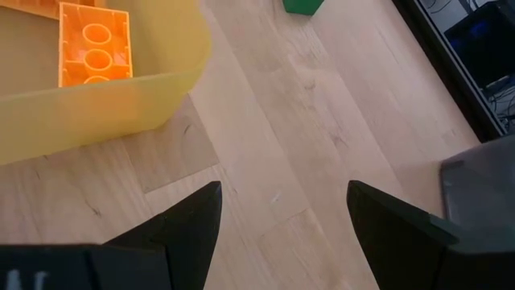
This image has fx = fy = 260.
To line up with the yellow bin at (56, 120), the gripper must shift left.
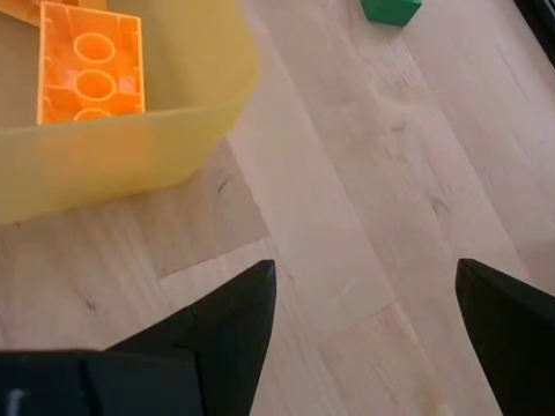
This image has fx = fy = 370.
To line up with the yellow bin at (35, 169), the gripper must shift left.
